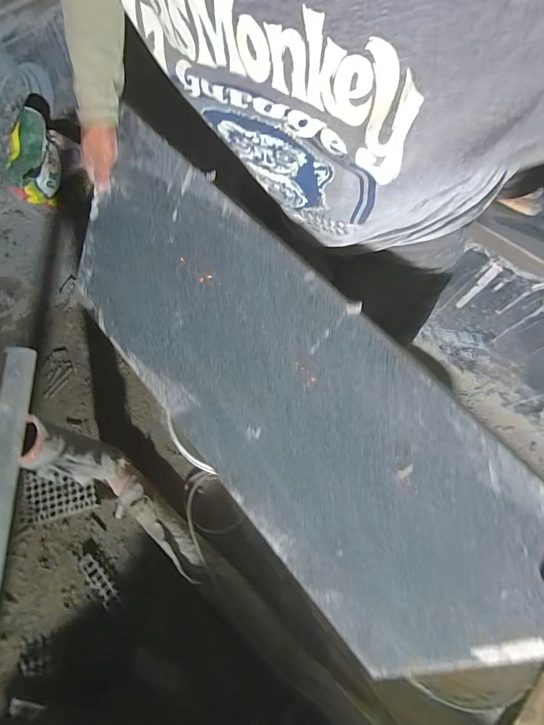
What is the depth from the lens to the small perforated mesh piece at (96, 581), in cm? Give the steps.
Edges: (87, 553), (110, 608)
Actual size parallel to the image plane ~ 17.3 cm
Size in the image = sqrt((110 - 87)**2 + (608 - 553)**2) = 60 px
Focal length ~ 360 px
Distance from the camera = focal length * actual size / size in the image = 360 * 17.3 / 60 = 103.8 cm
